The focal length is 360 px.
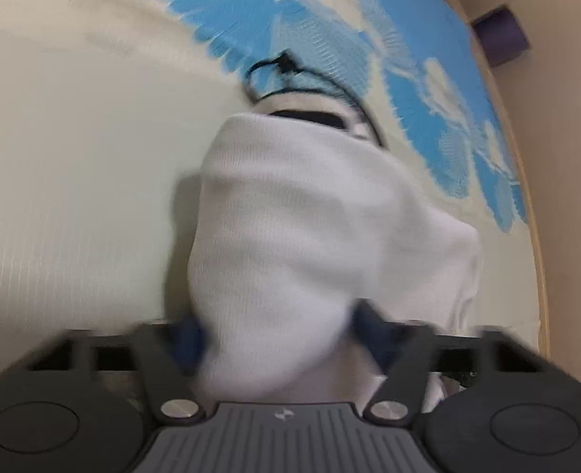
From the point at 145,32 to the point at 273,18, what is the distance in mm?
126

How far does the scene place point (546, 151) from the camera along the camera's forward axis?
1039 millimetres

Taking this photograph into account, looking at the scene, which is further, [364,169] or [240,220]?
[364,169]

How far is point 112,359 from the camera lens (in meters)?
0.083

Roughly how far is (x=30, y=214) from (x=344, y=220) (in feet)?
0.398

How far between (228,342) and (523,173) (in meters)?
0.972

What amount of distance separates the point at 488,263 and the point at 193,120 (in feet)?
1.533

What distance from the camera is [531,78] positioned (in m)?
1.077

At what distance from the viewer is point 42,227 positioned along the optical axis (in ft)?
0.368

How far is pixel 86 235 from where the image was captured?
0.408 ft

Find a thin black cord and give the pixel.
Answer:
(284, 65)

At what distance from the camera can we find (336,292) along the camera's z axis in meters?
0.131

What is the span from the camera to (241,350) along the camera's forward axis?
112mm

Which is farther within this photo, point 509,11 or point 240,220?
point 509,11

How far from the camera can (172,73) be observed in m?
0.171

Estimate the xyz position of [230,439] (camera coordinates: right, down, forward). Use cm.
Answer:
(-1.0, 3.5, 5.4)

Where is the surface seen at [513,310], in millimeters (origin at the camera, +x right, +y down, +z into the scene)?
(401, 138, 543)

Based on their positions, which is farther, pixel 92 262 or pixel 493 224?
pixel 493 224
